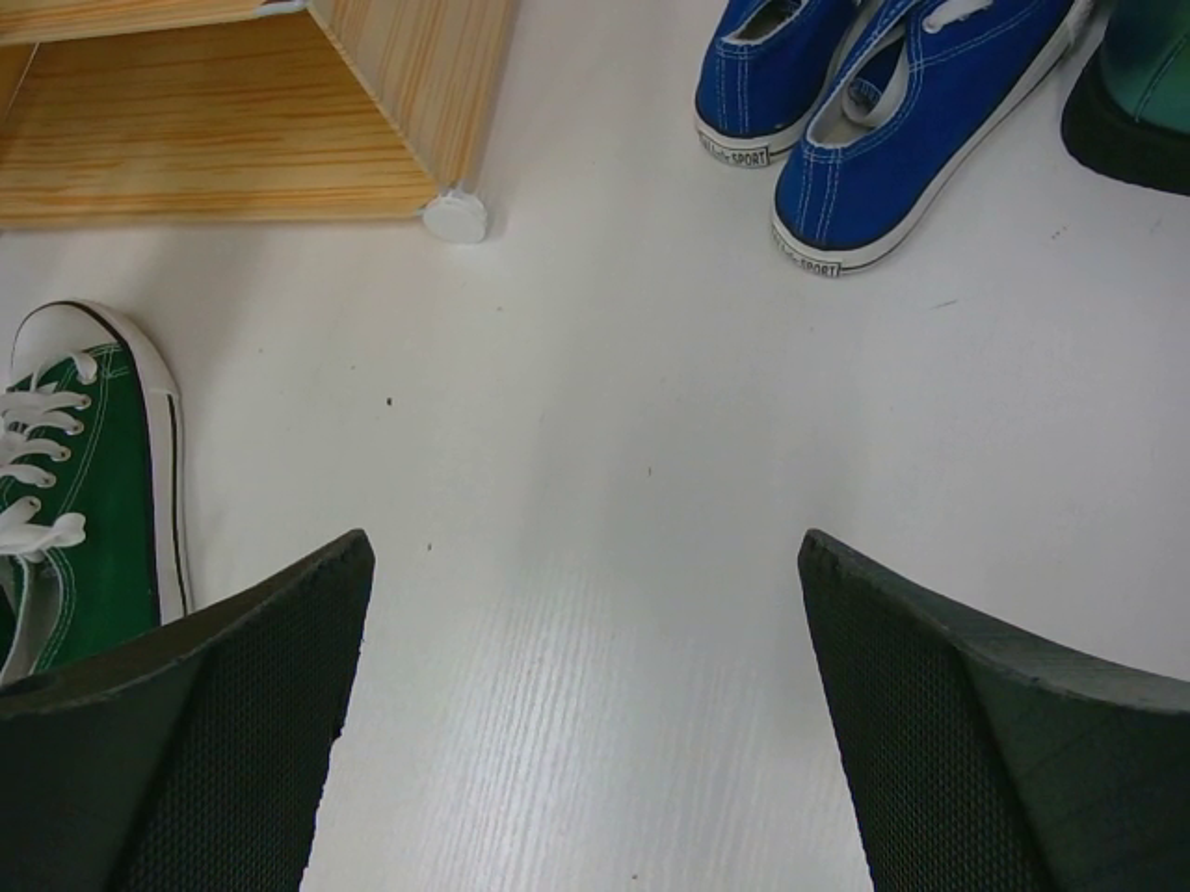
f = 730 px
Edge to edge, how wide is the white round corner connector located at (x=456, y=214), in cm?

3.8cm

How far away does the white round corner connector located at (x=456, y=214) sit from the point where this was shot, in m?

0.409m

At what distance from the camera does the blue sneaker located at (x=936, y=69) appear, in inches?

12.9in

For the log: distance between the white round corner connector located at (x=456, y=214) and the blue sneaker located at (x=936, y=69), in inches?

9.8in

